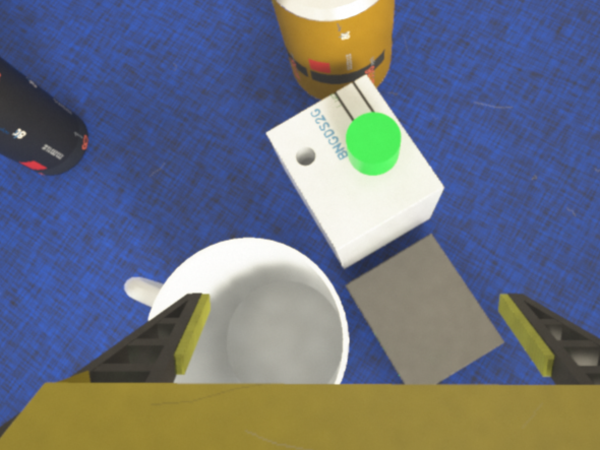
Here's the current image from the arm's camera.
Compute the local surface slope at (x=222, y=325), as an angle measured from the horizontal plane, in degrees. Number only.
86
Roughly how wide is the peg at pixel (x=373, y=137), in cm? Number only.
3
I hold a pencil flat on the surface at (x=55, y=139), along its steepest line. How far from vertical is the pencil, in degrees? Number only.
0
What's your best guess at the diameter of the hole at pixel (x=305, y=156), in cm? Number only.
1
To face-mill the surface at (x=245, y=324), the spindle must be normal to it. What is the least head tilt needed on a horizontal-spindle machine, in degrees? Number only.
90
